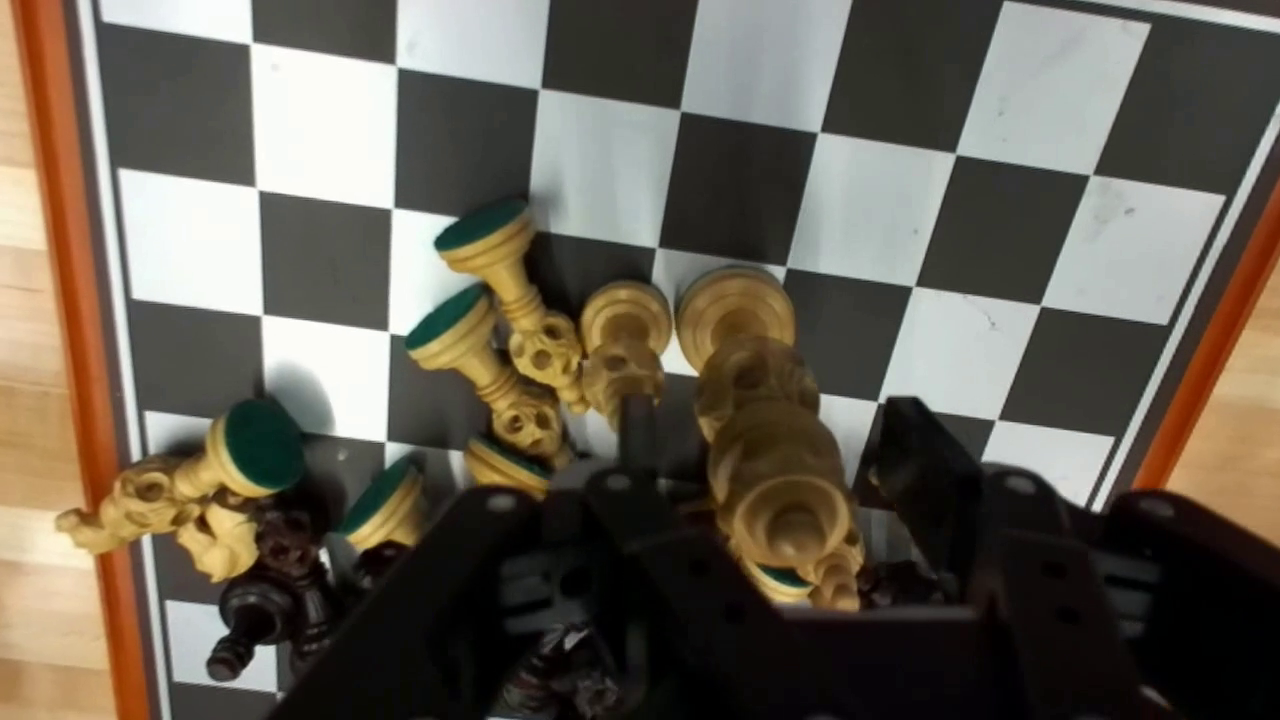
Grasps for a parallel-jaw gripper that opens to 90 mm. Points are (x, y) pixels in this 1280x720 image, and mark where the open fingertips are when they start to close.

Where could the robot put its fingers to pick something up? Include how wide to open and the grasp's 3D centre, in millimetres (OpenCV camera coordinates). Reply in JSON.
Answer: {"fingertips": [[194, 460], [352, 414]], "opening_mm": 58, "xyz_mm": [-121, 25, 240]}

